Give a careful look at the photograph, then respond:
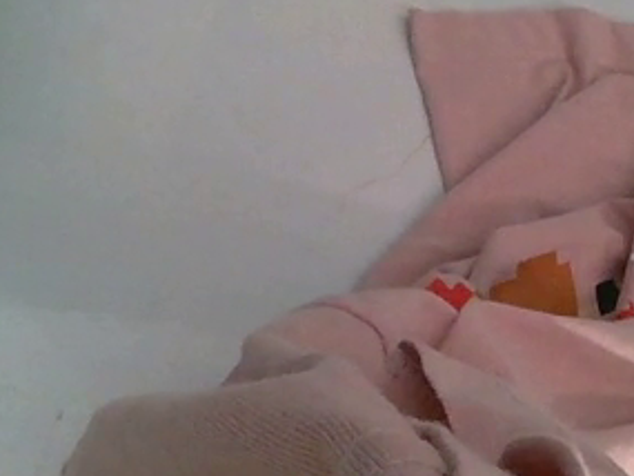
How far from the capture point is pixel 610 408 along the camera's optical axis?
336mm

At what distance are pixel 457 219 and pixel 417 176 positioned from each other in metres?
0.03

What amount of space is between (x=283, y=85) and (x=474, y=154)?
0.296 ft

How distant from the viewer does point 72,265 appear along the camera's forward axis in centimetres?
32.3

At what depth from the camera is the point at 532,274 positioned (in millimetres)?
345

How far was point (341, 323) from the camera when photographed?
1.028 ft

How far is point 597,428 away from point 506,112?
0.493 ft

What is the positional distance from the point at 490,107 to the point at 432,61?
0.112 ft

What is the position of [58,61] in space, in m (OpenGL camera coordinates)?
(-0.100, 0.069, -0.347)

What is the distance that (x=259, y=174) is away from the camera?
356mm

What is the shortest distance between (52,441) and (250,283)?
91 mm

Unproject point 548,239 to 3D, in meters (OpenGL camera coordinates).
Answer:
(0.095, 0.000, -0.355)

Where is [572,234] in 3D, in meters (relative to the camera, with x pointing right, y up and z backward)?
(0.108, 0.001, -0.362)

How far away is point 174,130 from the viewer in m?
0.35

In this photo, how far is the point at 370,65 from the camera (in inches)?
15.33

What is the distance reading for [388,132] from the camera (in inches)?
14.98

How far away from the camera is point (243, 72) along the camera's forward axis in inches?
14.53

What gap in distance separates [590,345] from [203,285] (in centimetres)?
14.9

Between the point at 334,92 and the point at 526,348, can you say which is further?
the point at 334,92

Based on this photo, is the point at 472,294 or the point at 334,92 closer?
the point at 472,294
